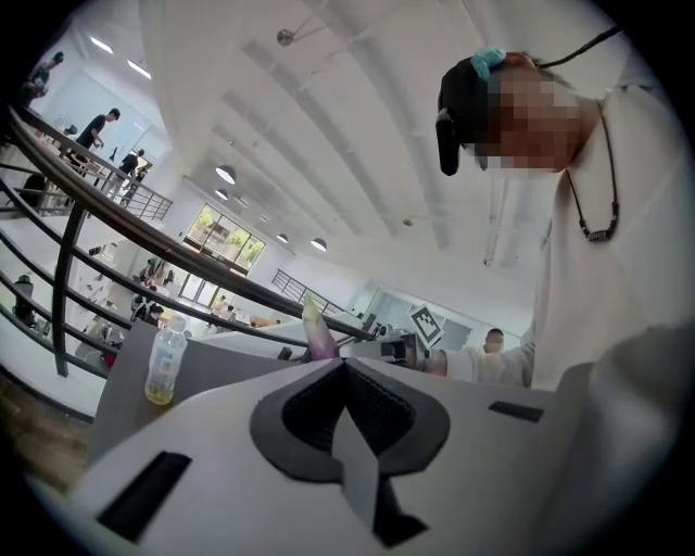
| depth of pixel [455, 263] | 3513 millimeters |
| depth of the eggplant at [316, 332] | 272 millimeters |
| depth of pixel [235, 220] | 6369 millimeters |
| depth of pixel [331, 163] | 3250 millimeters |
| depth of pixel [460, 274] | 3352 millimeters |
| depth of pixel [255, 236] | 7095 millimeters |
